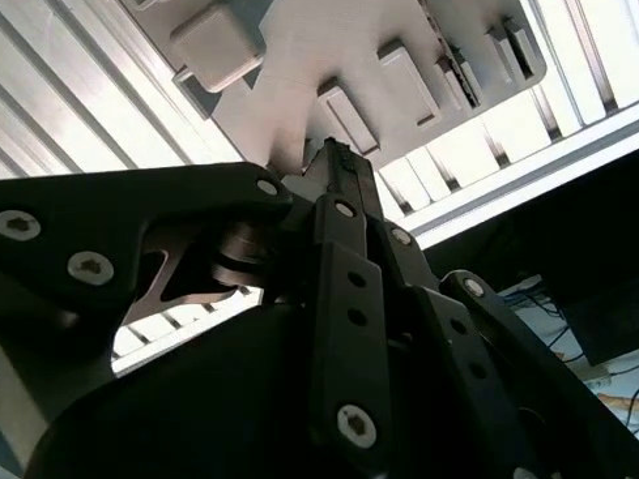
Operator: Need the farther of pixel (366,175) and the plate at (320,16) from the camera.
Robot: The plate at (320,16), by depth.
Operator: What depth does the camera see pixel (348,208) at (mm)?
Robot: That's 129 millimetres.
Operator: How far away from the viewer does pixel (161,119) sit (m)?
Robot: Around 0.363 metres.
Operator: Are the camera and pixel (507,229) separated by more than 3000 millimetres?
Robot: No
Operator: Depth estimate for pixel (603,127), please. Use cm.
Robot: Around 36.5 centimetres.
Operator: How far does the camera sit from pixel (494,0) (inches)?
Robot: About 12.2 inches.
